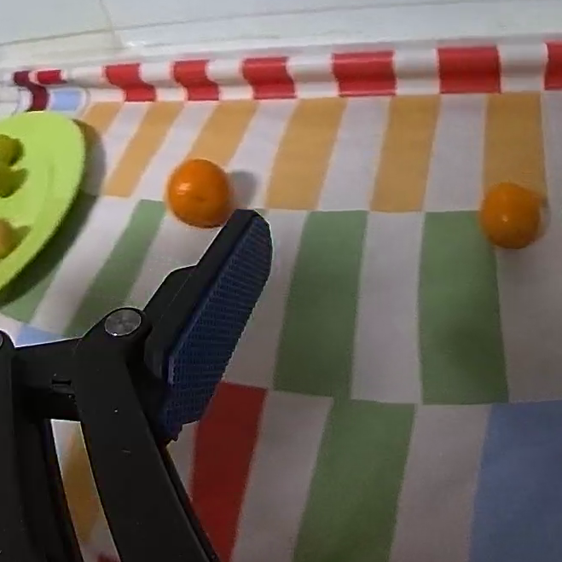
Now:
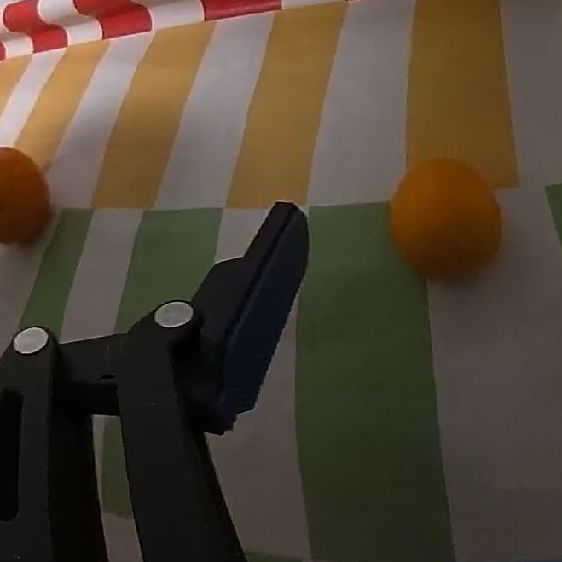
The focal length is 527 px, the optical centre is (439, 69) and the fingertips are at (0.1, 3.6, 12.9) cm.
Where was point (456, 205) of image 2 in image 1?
[519, 210]
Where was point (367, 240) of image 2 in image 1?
[462, 230]
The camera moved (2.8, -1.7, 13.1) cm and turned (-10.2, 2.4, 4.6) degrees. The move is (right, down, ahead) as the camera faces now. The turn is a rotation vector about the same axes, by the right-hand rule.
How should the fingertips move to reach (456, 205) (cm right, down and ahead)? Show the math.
Match in image 1: (519, 210)
Lens distortion: small
Corrected for the turn = (519, 210) rotated by (10.2, -2.4, -4.6) degrees = (501, 107)
Shift in y = 107 - 205 = -98 px
Pixels from centre = 107 - 69 = 38 px
Depth = (focal length * move down - pixels from centre * move ahead) / shift = (527 * (-1.7) - 38 * 13.1) / (-98) = (-895.9 - 497.8) / (-98) = -1393.7 / (-98) = 14.2 cm
Right of the camera = (x - centre x) * depth / focal length = (456 - 439) * 14.2 / 527 = 0.5 cm
Down from the camera = (y - centre y) * depth / focal length = (205 - 69) * 14.2 / 527 = 3.7 cm
Offset = (right, down, depth) - fingertips = (0.5, 3.7, 14.2) - (0.1, 3.6, 12.9) = (0.4, 0.1, 1.3) cm
Between the fingers? maybe
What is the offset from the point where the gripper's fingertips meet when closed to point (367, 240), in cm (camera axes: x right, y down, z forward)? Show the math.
Match in image 1: (462, 230)
Lens distortion: small
Corrected for the turn = (462, 230) rotated by (10.2, -2.4, -4.6) degrees = (448, 130)
Shift in y = 130 - 240 = -110 px
Pixels from centre = 130 - 69 = 61 px
Depth = (focal length * move down - pixels from centre * move ahead) / shift = (527 * (-1.7) - 61 * 13.1) / (-110) = (-895.9 - 799.1) / (-110) = -1695 / (-110) = 15.4 cm
Right of the camera: about -2.2 cm
Down from the camera: about 5.2 cm
Offset = (right, down, depth) - fingertips = (-2.2, 5.2, 15.4) - (0.1, 3.6, 12.9) = (-2.3, 1.6, 2.5) cm
Between the fingers? no
